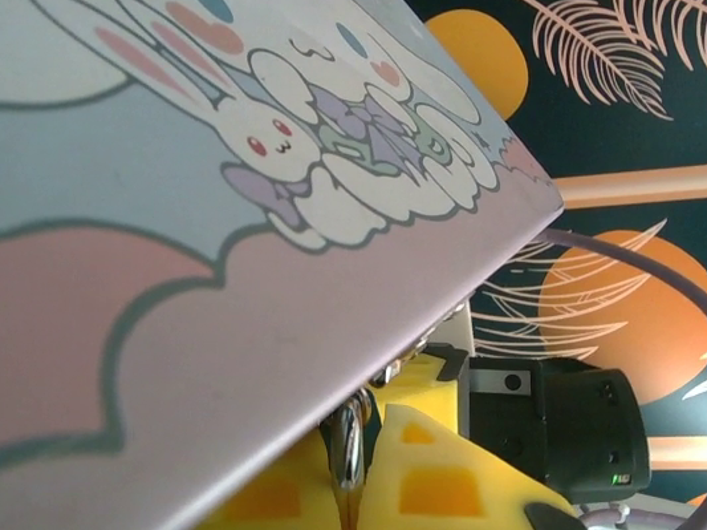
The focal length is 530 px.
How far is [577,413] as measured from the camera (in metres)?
0.249

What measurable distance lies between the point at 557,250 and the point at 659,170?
0.163m

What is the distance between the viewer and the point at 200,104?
7.2cm

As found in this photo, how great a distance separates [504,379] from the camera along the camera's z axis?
204mm

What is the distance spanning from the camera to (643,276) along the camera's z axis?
68.8 centimetres

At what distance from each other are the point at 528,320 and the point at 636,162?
249 millimetres

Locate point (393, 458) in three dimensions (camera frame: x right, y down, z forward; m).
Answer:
(0.005, 0.027, 0.073)

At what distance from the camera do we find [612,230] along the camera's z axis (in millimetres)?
693

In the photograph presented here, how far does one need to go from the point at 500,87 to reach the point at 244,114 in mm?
705

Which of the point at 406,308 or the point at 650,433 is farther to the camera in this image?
the point at 650,433

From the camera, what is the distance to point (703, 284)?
67.7 cm

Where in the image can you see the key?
(349, 441)

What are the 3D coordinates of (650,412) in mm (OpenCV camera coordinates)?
(389, 193, 694)

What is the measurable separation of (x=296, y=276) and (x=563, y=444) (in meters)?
0.222

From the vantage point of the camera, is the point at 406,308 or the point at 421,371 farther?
the point at 421,371

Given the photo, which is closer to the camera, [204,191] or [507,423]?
[204,191]

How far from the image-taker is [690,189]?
0.675 metres

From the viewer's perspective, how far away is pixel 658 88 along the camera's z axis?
67.8cm
